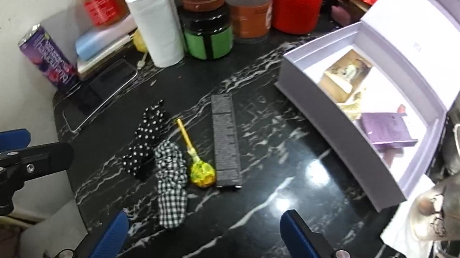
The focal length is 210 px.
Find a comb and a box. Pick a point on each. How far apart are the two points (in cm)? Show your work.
Comb: at (225, 141), depth ≈ 22.6 cm
Box: at (337, 137), depth ≈ 20.5 cm
Offset across the image ≈ 13.1 cm
Depth offset = 22.6 - 20.5 = 2.1 cm
Straight-line distance = √(offset across the image² + depth offset²) = √(13.1² + 2.1²) = 13.3 cm
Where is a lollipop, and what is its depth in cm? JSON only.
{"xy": [202, 173], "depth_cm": 21.1}
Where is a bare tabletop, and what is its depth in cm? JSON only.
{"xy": [276, 209], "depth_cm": 20.8}
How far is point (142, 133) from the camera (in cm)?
24.3
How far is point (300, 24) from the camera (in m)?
0.282
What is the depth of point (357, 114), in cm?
21.4
